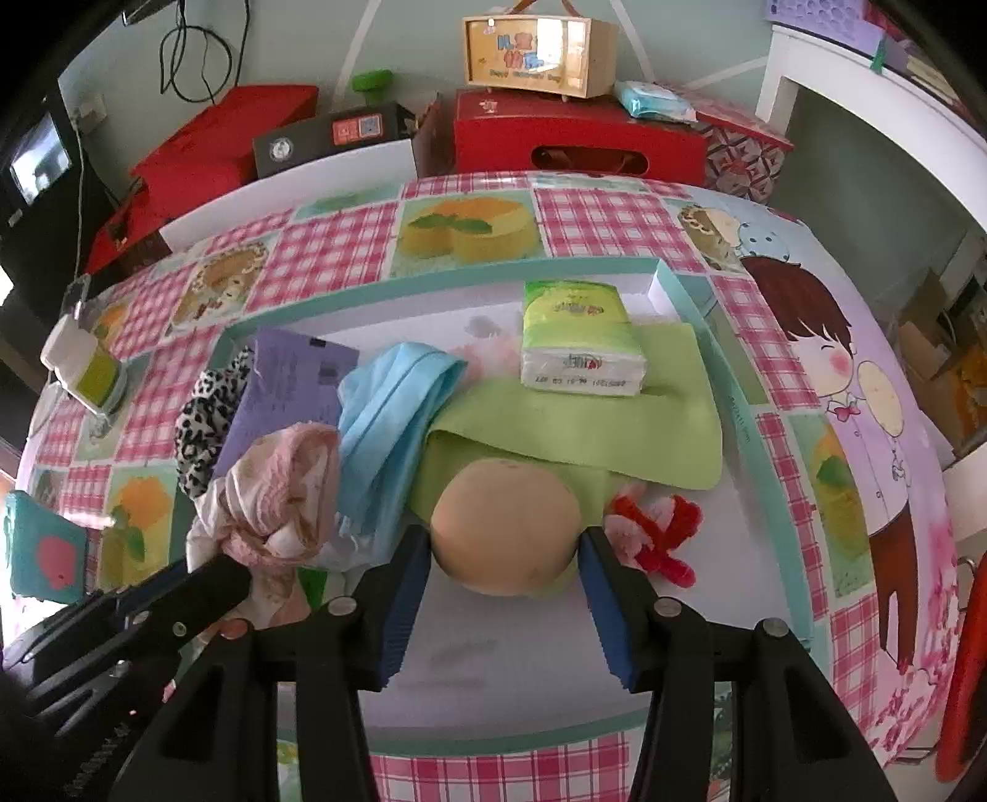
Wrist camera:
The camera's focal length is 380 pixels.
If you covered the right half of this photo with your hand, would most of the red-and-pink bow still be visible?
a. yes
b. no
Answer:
b
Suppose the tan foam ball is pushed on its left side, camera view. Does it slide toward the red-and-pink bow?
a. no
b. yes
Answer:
b
